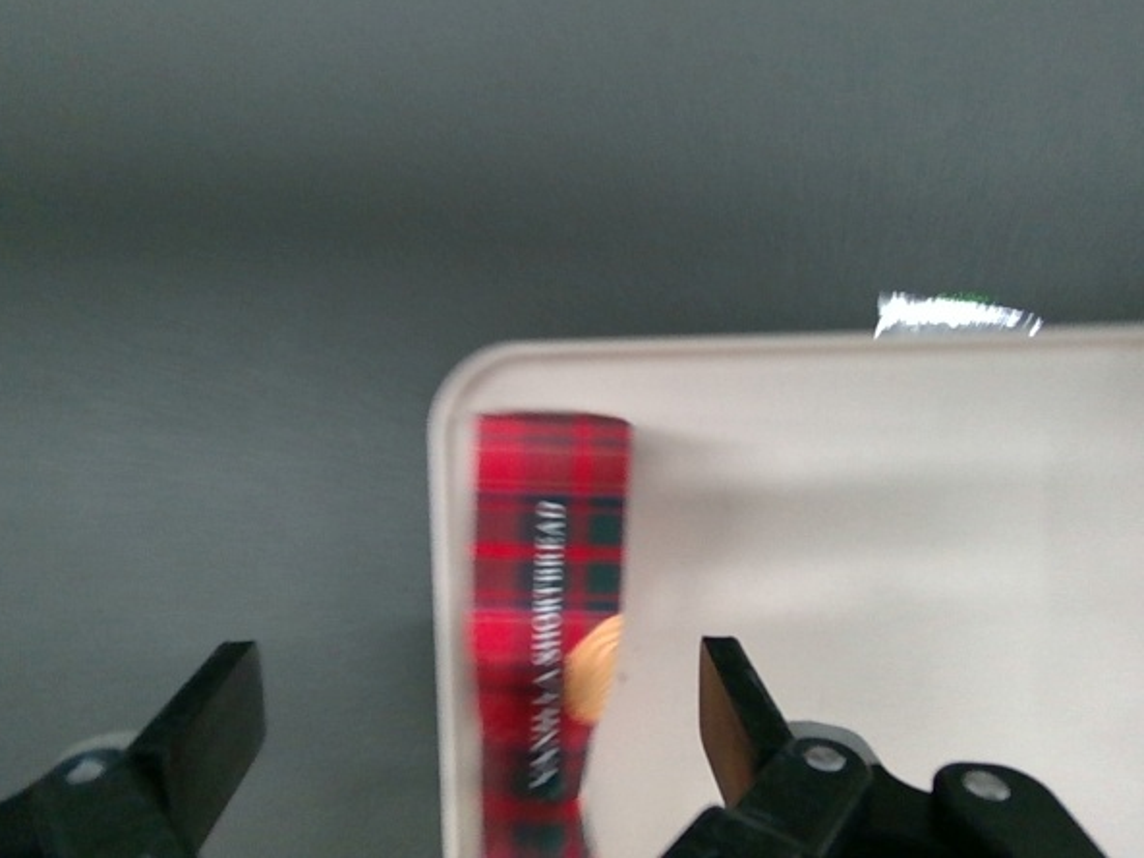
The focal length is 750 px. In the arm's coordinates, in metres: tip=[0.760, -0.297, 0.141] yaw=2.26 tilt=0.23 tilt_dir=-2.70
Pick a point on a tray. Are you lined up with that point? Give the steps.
Tray: pixel (874, 569)
Spot straight below the gripper: (476, 618)
Gap right in the image ≈ 0.160 m
Gap up in the image ≈ -0.009 m (measured in the arm's xy plane; from this camera angle, the point appears above the landing spot)
Image right, in the arm's axes = (cos(yaw), sin(yaw)) = (cos(2.26), sin(2.26)) = (-0.636, 0.772)
Image up, in the arm's axes = (-sin(yaw), cos(yaw)) = (-0.772, -0.636)
Move = gap right × image right + gap up × image up = 0.160 × (-0.636, 0.772) + (-0.009) × (-0.772, -0.636) = (-0.095, 0.129) m
Goal = tip + move = (0.760, -0.297) + (-0.095, 0.129) = (0.665, -0.168) m
Length of the move = √((-0.095)² + 0.129²) = 0.160 m
Lined up (within 0.02 m)? 0.160 ≥ 0.02, so no
